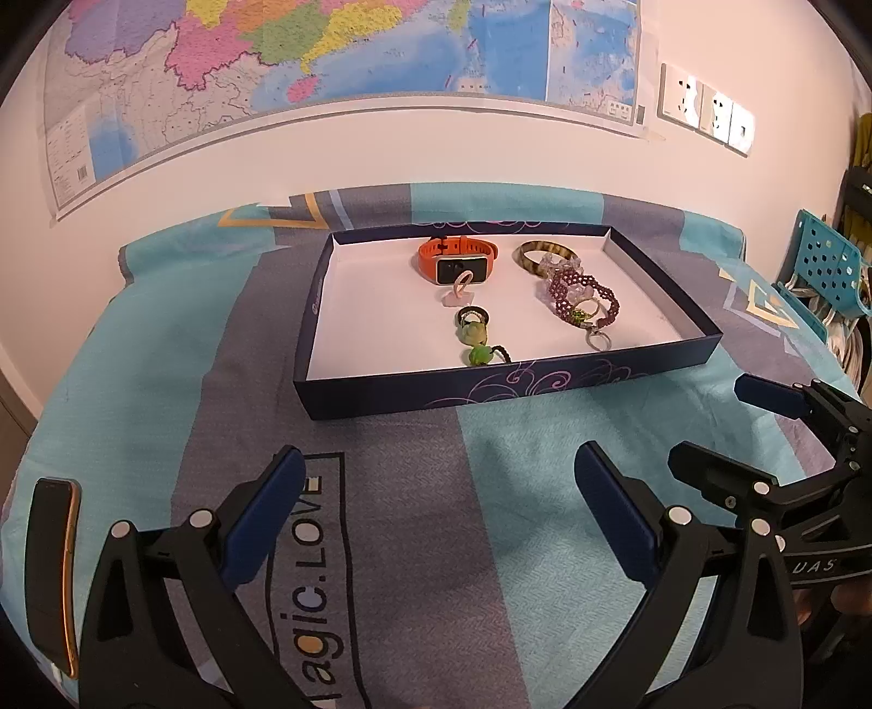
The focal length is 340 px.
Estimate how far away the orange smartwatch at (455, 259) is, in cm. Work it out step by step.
Physical span ≈ 6.2 cm
Edges: (418, 261), (493, 259)
Apparent span = √((493 - 418)² + (261 - 259)²) = 75 px
Depth = focal length × physical span / apparent span = 340 × 6.2 / 75 = 28.1 cm
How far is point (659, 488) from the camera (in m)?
0.144
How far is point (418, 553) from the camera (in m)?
0.127
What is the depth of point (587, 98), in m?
0.296
